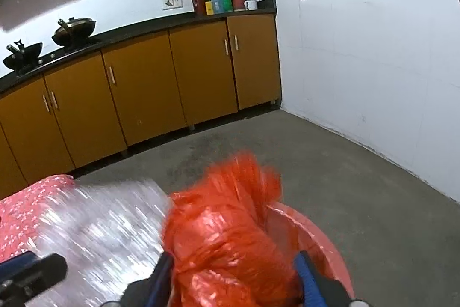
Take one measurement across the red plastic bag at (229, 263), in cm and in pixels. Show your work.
Physical size ≈ 4.3 cm
Edges: (173, 274), (282, 254)
Size in pixels = √((282 - 173)² + (274 - 254)²) = 111 px
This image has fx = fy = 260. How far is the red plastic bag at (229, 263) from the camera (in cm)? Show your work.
Depth = focal length · physical size / size in pixels = 260 · 4.3 / 111 = 10.1 cm
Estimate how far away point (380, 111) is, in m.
1.08
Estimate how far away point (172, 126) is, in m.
1.59
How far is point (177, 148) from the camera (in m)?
1.53
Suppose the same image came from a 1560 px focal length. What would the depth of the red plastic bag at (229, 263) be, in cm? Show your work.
Depth = focal length · physical size / size in pixels = 1560 · 4.3 / 111 = 60.4 cm
